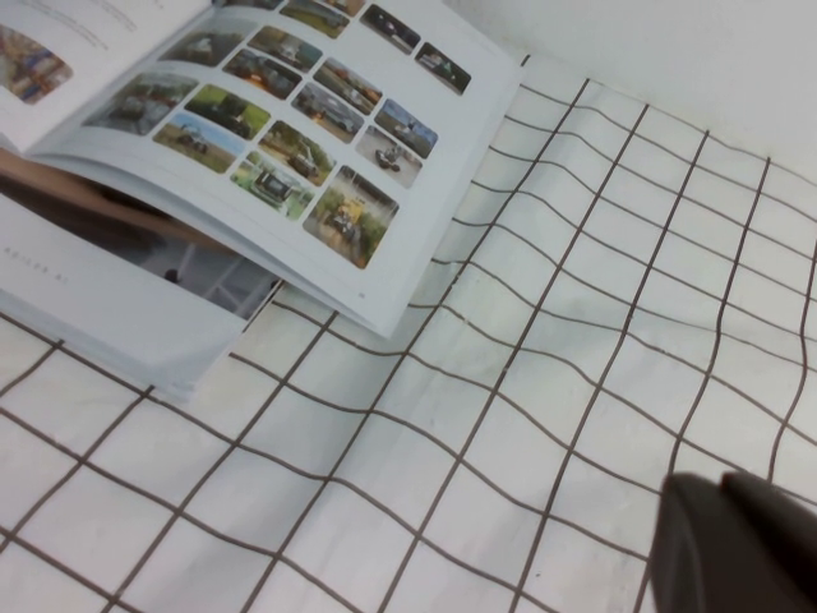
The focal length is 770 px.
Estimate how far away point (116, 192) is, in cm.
39.3
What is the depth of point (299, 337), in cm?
37.7
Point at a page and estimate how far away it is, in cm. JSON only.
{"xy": [322, 130], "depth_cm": 43.1}
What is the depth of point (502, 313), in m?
0.409
